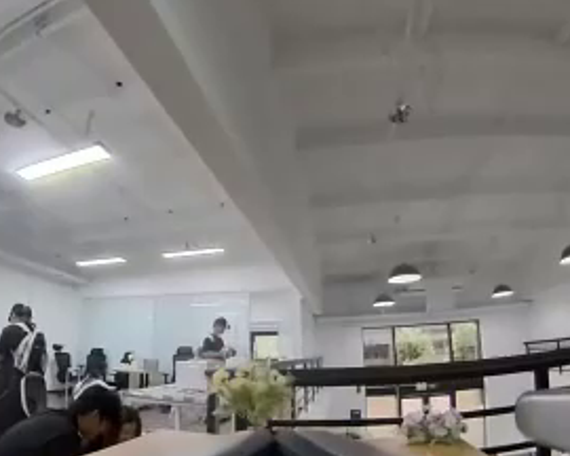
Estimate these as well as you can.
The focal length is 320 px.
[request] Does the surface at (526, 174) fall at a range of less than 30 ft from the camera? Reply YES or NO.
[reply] YES.
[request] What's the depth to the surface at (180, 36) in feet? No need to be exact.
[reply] 3 ft.
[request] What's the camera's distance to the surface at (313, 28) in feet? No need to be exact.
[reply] 8 ft.
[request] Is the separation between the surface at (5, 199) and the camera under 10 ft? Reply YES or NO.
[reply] NO.
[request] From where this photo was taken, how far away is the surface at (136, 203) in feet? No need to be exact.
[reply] 16 ft.
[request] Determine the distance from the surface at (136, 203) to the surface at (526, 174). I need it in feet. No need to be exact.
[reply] 20 ft.
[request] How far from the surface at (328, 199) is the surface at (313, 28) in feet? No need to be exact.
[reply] 9 ft.
